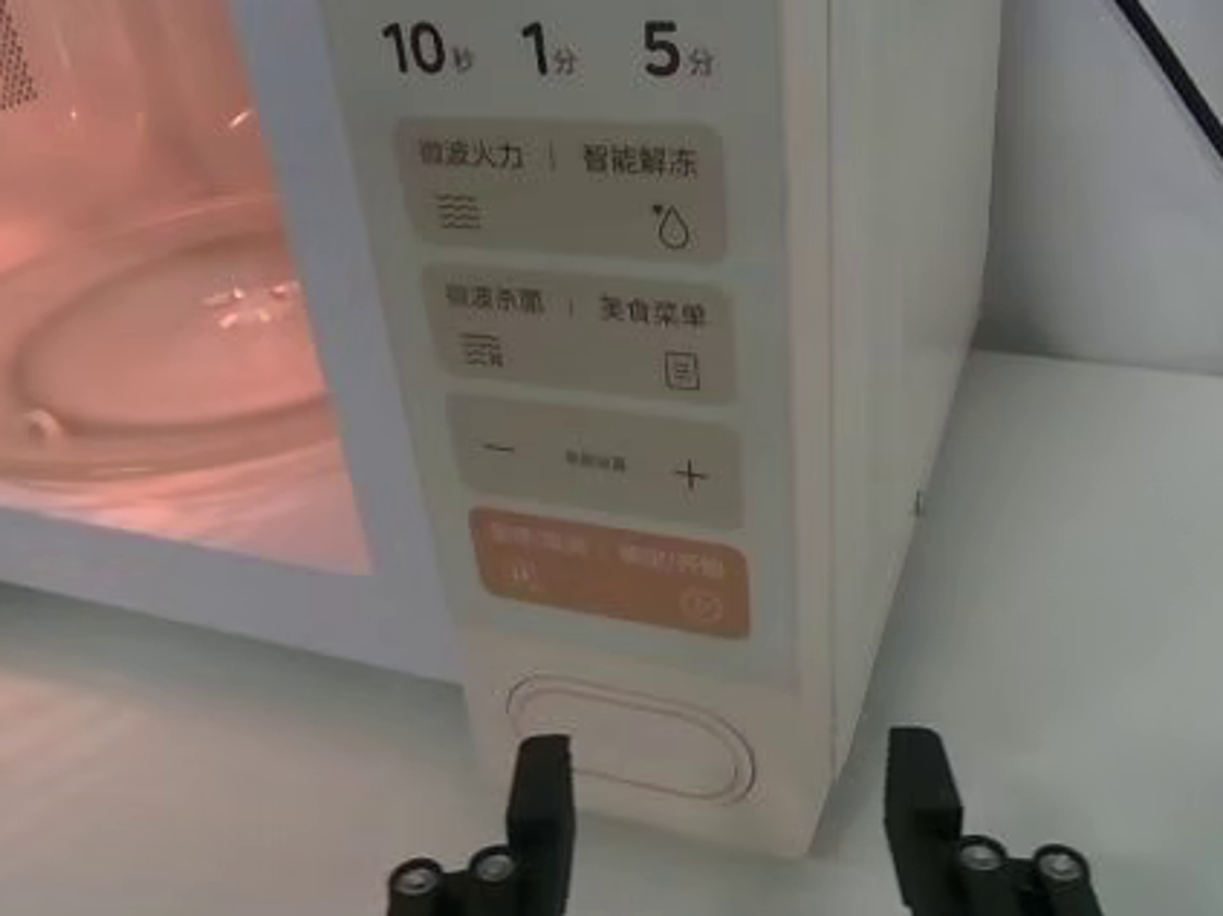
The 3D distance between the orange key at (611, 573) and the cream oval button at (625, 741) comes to 4.7 centimeters.
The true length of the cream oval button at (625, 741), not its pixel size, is 5.7 centimeters.
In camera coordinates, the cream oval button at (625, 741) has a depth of 25.0 centimeters.
